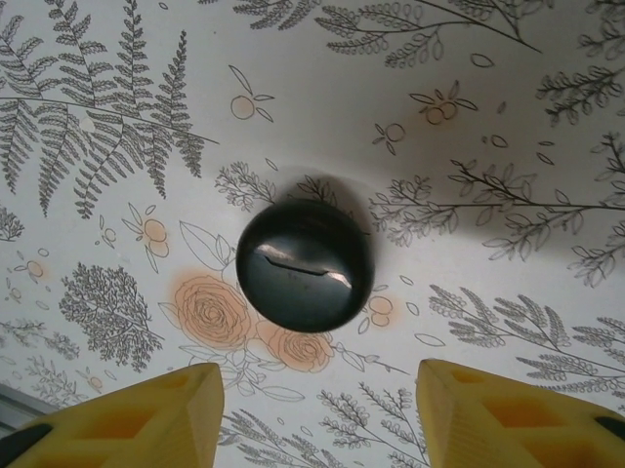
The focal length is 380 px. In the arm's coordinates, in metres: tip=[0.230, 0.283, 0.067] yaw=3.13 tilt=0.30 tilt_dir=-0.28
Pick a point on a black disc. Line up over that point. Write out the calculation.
Black disc: at (305, 260)
Going straight down, the gripper lands at: (349, 303)
Gap right in the picture ≈ -0.014 m
Gap up in the picture ≈ 0.015 m
Picture right, in the arm's axes = (cos(yaw), sin(yaw)) = (cos(3.13), sin(3.13)) = (-1.000, 0.012)
Picture up, in the arm's axes = (-sin(yaw), cos(yaw)) = (-0.012, -1.000)
Move = gap right × picture right + gap up × picture up = -0.014 × (-1.000, 0.012) + 0.015 × (-0.012, -1.000) = (0.014, -0.015) m
New position = tip + move = (0.230, 0.283) + (0.014, -0.015) = (0.244, 0.268) m
Distance to move = √(0.014² + (-0.015)²) = 0.021 m
Lined up to begin with (within 0.02 m)? 0.021 ≥ 0.02, so no
